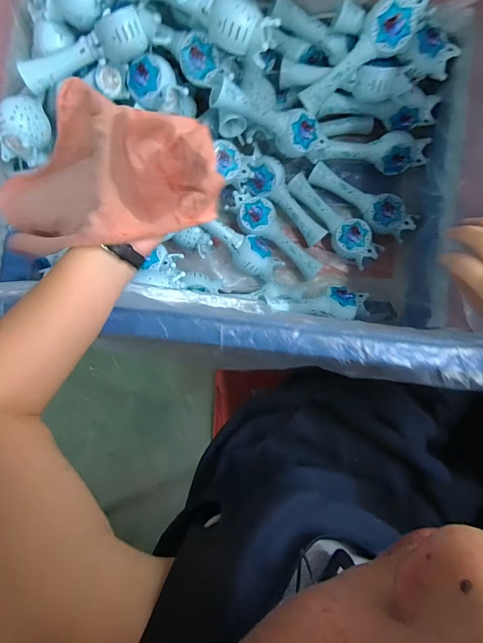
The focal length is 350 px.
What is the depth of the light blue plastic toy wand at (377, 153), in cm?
69.0
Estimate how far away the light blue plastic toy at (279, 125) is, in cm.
61.9
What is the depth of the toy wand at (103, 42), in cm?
54.6
